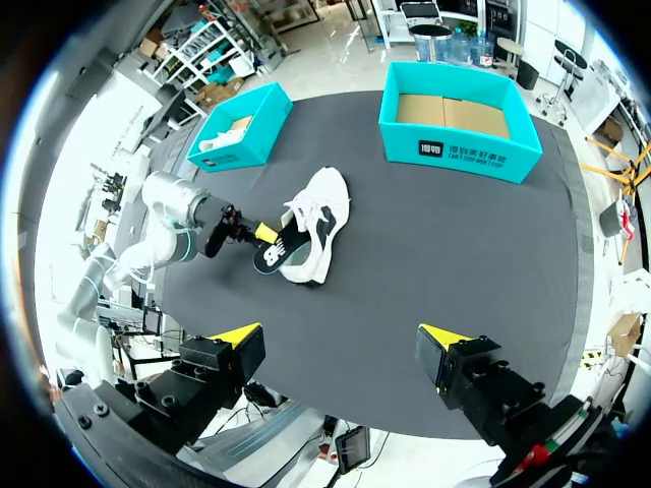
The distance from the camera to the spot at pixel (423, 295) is 41.9 cm.
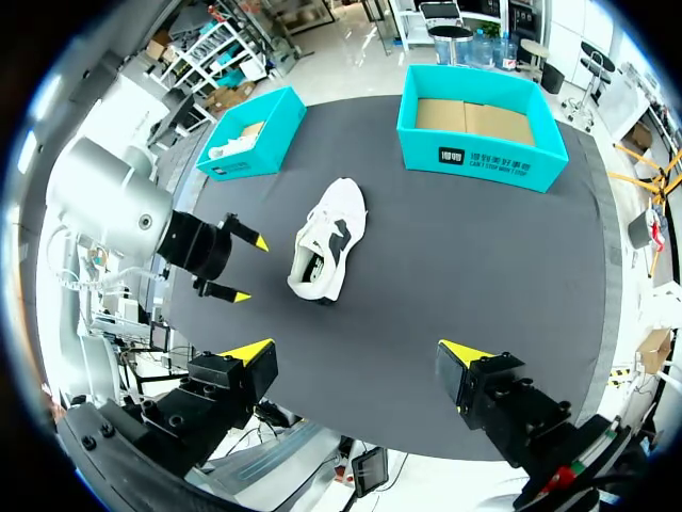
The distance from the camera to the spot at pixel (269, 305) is 54.7 cm.
